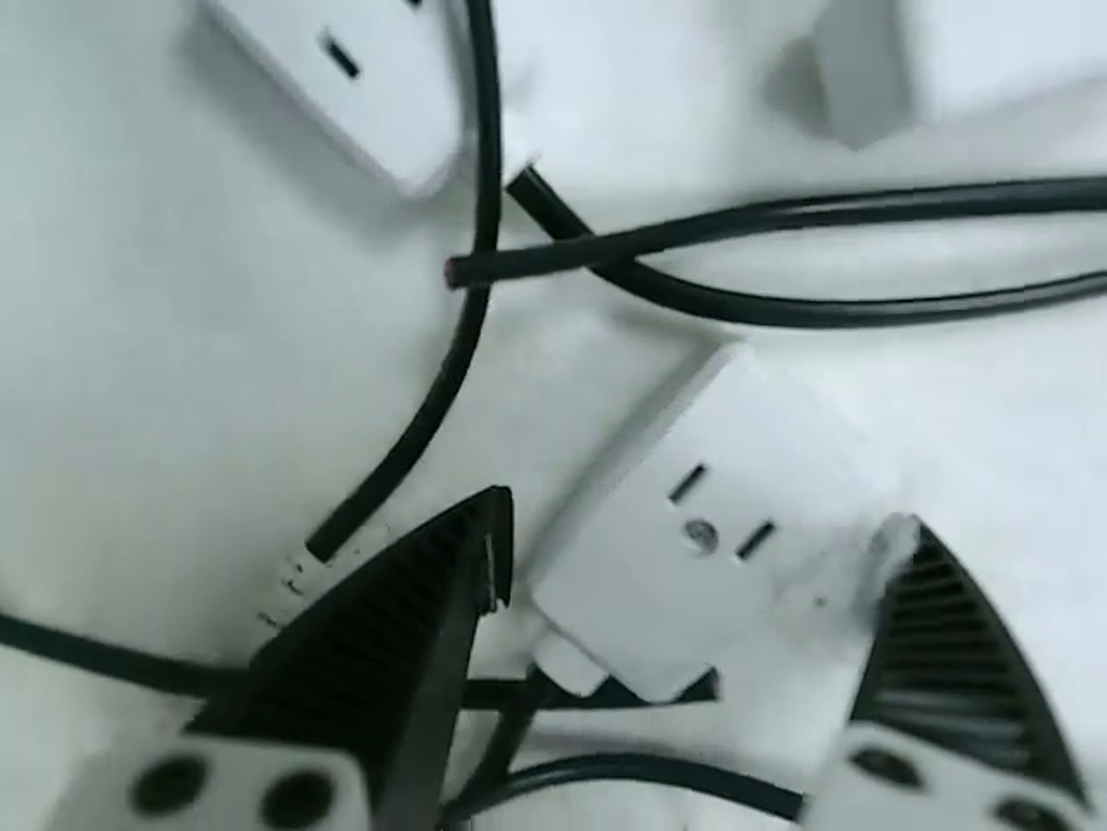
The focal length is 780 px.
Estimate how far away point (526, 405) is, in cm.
13.2
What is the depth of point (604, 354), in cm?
12.9
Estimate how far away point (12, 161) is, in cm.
13.5
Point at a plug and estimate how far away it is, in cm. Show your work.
Pixel: (735, 483)
Edges: (564, 686), (834, 415)
Size in pixels = √((834 - 564)² + (686 - 415)²) = 383 px
Physical size ≈ 5.9 cm
Depth = focal length · physical size / size in pixels = 780 · 5.9 / 383 = 12.0 cm
